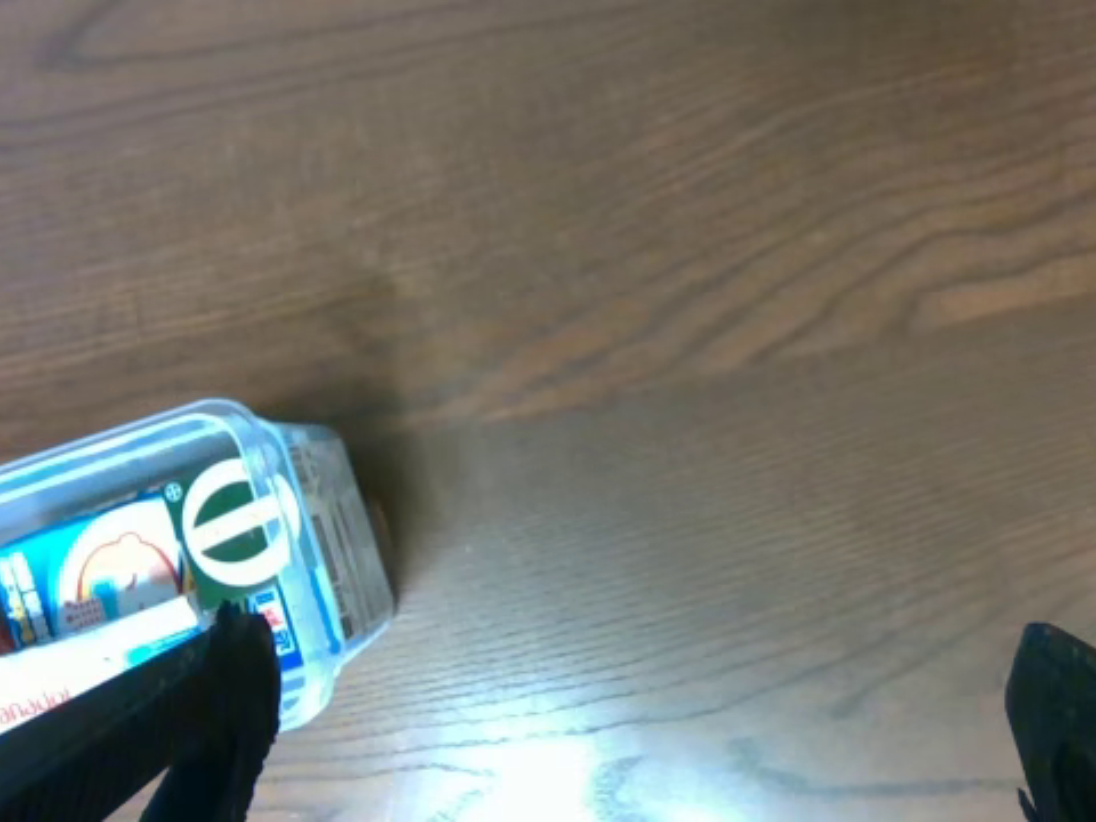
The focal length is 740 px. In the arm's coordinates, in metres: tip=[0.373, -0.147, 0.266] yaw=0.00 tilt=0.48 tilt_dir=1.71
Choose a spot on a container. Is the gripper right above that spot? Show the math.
Container: pixel (245, 478)
Where the gripper would land: (682, 502)
Error right in the picture ≈ -0.185 m
Error up in the picture ≈ 0.013 m
Picture right, in the arm's axes = (cos(yaw), sin(yaw)) = (cos(0.00), sin(0.00)) = (1.000, 0.000)
Picture up, in the arm's axes = (-sin(yaw), cos(yaw)) = (0.000, 1.000)
Move = error right × picture right + error up × picture up = -0.185 × (1.000, 0.000) + 0.013 × (0.000, 1.000) = (-0.185, 0.013) m
New position = tip + move = (0.373, -0.147) + (-0.185, 0.013) = (0.188, -0.134) m
Length of the move = √((-0.185)² + 0.013²) = 0.185 m
Lined up (within 0.02 m)? 0.185 ≥ 0.02, so no
